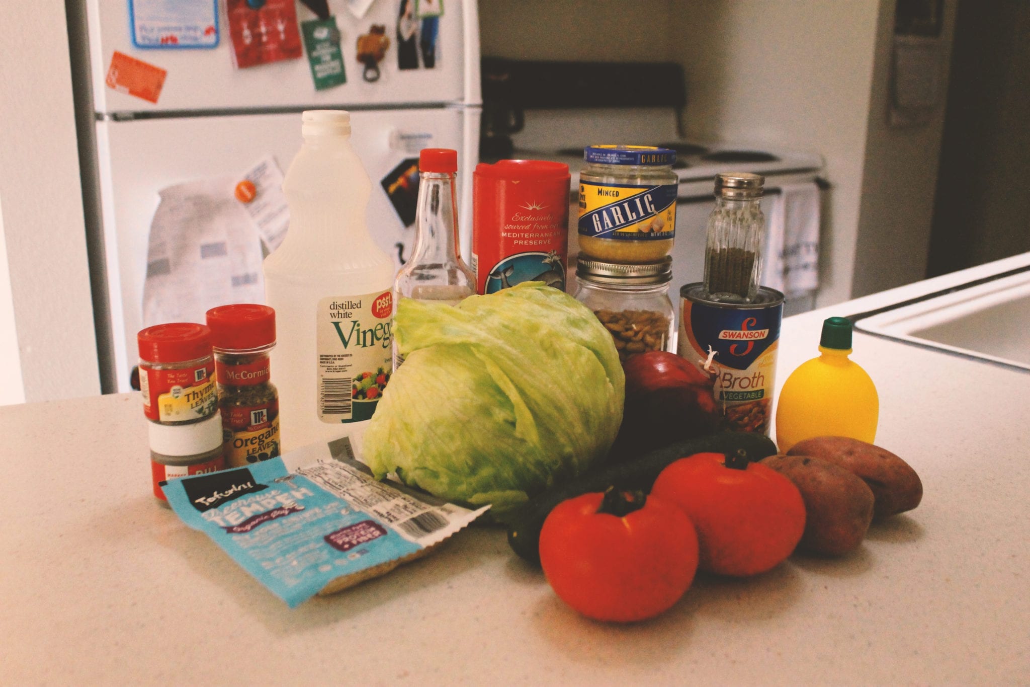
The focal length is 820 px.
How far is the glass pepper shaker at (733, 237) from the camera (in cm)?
81.5
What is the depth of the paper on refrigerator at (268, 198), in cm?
184.4
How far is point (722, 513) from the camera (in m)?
0.59
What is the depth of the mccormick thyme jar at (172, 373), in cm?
64.5
